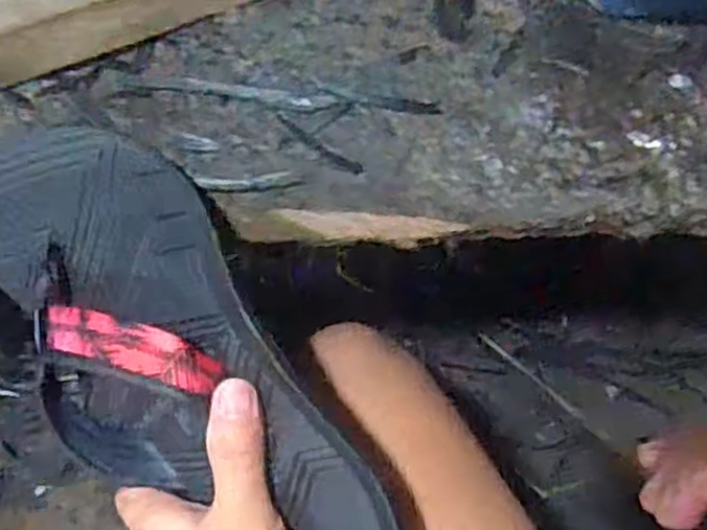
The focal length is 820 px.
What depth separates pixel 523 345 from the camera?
102.6 centimetres

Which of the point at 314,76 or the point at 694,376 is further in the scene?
the point at 694,376

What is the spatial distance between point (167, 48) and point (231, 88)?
1.73 inches

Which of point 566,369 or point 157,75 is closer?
point 157,75

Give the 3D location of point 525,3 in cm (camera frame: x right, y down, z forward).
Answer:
(9.5, -14.5, 46.7)

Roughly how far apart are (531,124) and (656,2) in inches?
4.22

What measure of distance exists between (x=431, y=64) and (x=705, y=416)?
2.521ft

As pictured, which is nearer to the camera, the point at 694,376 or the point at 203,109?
the point at 203,109

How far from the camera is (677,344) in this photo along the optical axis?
104.9cm

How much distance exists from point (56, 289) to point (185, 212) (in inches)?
2.96

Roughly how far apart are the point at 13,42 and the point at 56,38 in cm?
2.2

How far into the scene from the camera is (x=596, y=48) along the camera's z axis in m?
0.451

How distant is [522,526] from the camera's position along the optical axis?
43.5 centimetres

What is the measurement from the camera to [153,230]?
16.28 inches

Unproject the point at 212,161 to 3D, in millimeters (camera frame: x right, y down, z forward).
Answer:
(-74, -54, 428)

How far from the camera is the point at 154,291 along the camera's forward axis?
406 millimetres

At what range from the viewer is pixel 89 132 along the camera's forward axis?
0.428 meters

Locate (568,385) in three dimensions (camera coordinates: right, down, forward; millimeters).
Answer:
(266, 151, 1034)

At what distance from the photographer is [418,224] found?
0.432 m

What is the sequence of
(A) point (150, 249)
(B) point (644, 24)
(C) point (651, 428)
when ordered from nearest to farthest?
(A) point (150, 249), (B) point (644, 24), (C) point (651, 428)

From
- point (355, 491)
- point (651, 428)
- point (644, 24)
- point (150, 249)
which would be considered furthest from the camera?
point (651, 428)

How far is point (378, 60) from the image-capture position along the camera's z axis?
448mm

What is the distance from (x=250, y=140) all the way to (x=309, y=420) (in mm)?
165
